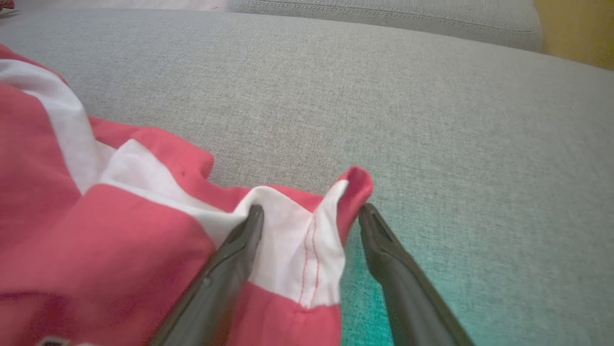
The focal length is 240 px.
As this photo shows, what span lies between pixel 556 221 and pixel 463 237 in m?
0.056

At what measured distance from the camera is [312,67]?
0.587ft

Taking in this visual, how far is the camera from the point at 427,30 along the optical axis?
346 millimetres

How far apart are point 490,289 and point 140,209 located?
140mm

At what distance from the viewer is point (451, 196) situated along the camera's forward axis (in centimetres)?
12.2

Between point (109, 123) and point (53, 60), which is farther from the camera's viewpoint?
point (53, 60)

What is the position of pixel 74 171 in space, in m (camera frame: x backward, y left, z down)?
(-0.100, 0.102, -0.009)

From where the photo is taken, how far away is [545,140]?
0.482ft

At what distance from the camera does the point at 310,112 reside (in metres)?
0.151

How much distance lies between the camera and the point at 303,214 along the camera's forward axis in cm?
10.7

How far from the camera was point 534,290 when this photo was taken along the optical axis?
0.100 m

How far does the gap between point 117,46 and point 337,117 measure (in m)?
0.208

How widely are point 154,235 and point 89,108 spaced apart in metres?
0.149

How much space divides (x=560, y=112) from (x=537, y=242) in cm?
12.3

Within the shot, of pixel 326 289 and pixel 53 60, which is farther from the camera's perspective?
pixel 53 60

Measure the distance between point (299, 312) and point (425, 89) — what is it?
169 mm

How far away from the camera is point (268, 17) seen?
0.804 ft

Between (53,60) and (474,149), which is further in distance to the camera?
(53,60)

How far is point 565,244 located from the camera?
11.1cm

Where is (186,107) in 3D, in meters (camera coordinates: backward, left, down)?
(-0.152, 0.078, -0.055)

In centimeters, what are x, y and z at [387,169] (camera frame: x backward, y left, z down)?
(-12.9, -4.4, -1.2)

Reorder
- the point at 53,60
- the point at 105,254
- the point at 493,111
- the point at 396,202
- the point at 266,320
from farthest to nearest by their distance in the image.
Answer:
1. the point at 53,60
2. the point at 493,111
3. the point at 396,202
4. the point at 266,320
5. the point at 105,254

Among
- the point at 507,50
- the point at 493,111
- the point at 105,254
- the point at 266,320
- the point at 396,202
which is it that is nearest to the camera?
the point at 105,254
